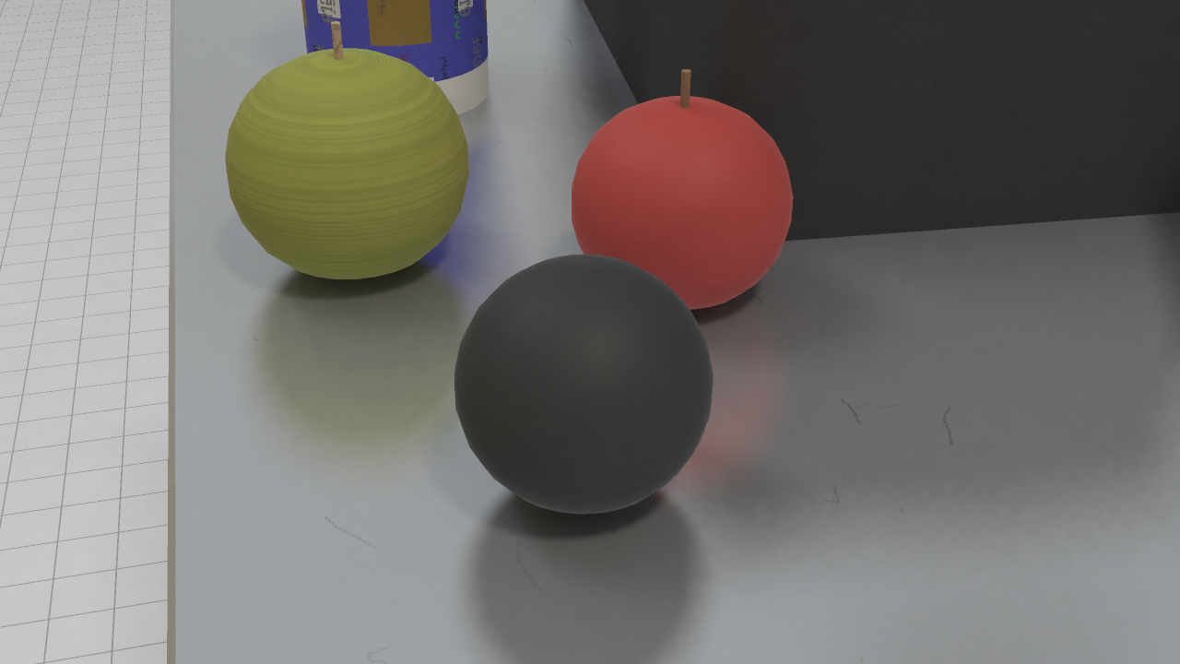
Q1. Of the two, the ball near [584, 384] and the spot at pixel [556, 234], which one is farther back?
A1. the spot at pixel [556, 234]

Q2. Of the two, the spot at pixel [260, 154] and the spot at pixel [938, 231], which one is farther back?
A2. the spot at pixel [938, 231]

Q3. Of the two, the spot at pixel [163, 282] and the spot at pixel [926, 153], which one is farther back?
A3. the spot at pixel [163, 282]

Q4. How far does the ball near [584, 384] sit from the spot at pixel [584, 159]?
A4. about 115 mm

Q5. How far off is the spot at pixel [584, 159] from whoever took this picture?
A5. about 373 mm

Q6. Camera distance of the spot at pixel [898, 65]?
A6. about 401 mm

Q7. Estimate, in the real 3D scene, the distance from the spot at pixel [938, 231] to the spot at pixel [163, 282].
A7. about 1528 mm

